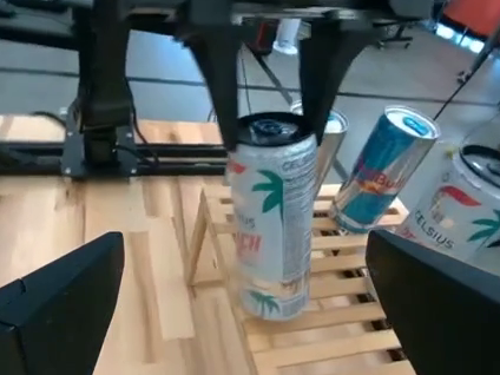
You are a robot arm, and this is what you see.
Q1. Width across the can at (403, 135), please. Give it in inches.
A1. 1.9

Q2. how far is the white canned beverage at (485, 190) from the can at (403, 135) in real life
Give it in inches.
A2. 3.8

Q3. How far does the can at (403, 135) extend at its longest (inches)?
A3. 5.5

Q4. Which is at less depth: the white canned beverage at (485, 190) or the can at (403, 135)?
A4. white canned beverage

